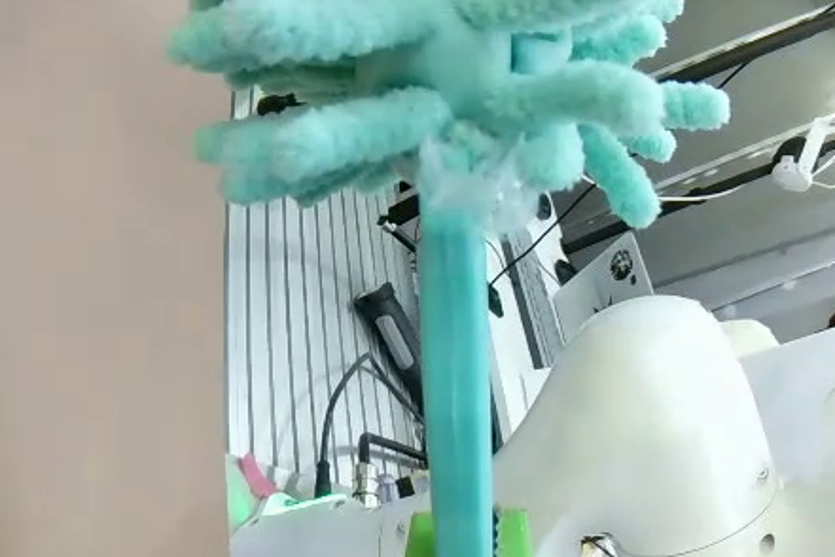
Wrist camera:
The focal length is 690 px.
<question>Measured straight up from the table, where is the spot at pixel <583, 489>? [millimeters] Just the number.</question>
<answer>162</answer>
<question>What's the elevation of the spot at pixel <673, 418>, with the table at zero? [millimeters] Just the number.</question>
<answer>223</answer>
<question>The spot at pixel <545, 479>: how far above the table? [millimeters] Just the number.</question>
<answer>141</answer>
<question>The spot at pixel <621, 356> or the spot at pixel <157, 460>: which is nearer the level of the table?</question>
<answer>spot at pixel <157, 460></answer>
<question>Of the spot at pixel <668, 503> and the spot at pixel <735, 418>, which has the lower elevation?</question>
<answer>spot at pixel <668, 503></answer>
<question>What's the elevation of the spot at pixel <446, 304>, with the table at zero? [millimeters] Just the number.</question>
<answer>224</answer>
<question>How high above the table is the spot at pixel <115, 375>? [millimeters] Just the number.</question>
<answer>0</answer>
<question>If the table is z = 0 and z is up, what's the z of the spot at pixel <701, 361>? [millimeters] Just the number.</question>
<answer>246</answer>
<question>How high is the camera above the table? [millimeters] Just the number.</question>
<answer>259</answer>
